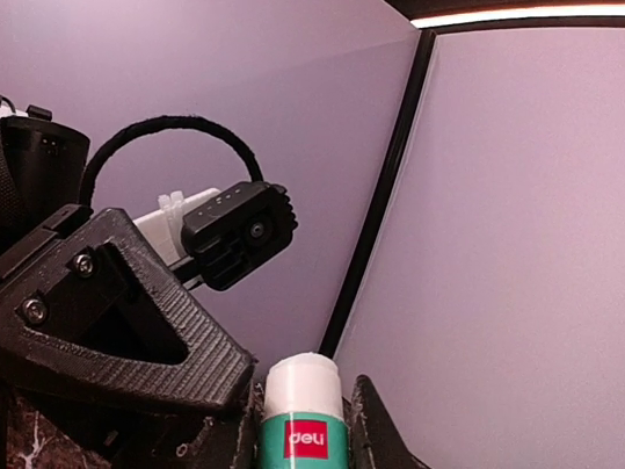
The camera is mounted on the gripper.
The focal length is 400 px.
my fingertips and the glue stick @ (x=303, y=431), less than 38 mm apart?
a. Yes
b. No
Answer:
a
